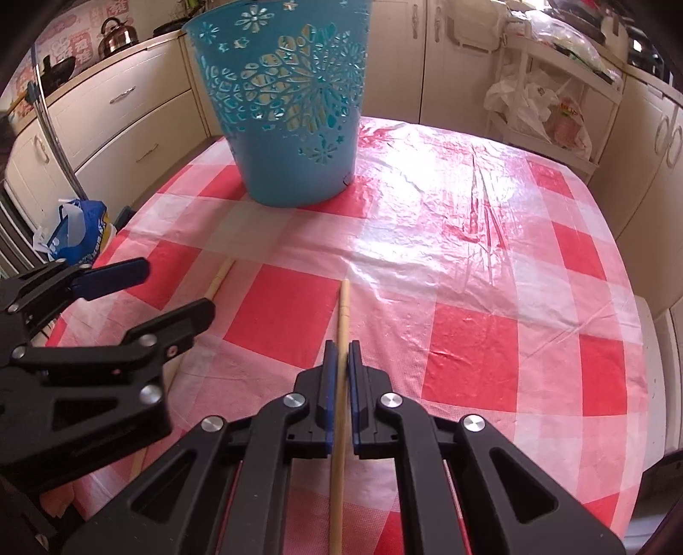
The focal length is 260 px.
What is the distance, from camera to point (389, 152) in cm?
24.2

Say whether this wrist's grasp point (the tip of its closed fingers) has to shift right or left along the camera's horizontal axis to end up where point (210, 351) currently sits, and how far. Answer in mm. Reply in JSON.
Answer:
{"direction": "left", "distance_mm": 76}

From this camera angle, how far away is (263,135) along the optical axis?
14.0 centimetres

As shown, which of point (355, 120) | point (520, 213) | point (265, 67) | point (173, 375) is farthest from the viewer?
point (520, 213)

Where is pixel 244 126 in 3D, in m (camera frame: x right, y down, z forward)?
(-0.062, -0.100, 0.135)

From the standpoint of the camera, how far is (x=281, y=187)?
182mm

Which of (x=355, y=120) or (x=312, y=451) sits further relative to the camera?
(x=355, y=120)

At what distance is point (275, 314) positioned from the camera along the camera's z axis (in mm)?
145

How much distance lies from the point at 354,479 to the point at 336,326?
3.14 inches

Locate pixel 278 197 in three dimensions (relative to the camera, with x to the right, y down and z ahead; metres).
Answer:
(-0.051, -0.068, 0.191)

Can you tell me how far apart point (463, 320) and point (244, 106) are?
179 mm

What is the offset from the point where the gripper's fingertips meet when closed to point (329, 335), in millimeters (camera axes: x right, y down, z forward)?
(-9, -10, 8)

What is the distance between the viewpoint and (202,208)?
20.5cm

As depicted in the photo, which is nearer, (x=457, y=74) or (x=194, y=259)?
(x=194, y=259)

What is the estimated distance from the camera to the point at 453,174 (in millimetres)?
217

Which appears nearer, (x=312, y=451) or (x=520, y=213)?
(x=312, y=451)

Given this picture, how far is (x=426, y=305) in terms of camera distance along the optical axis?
0.144 m

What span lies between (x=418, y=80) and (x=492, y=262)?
0.903m

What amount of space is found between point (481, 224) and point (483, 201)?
0.104 feet

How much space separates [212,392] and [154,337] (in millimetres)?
49

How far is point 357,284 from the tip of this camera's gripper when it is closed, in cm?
4.5

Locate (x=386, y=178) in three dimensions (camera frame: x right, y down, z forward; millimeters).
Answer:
(38, -94, 215)

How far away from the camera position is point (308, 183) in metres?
0.182

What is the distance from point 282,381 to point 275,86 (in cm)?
15.8

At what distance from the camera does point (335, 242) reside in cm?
17.5

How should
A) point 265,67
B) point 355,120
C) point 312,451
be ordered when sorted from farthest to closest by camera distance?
point 355,120 > point 265,67 > point 312,451

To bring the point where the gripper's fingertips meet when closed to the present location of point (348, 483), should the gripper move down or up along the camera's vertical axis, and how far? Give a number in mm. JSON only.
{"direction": "down", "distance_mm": 52}
